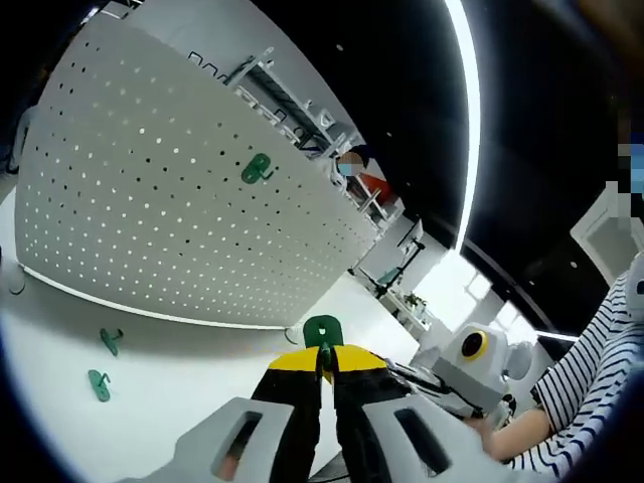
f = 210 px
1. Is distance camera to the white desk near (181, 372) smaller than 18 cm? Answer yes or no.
No.
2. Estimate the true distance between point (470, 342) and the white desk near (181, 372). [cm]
Roughly 38.9 cm in a straight line.
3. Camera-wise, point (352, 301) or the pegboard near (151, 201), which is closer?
It's the pegboard near (151, 201).
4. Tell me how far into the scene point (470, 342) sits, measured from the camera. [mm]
It's about 138 mm away.
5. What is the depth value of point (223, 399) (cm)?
Roughly 25.9 cm.
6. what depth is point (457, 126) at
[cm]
It's roughly 187.2 cm from the lens.
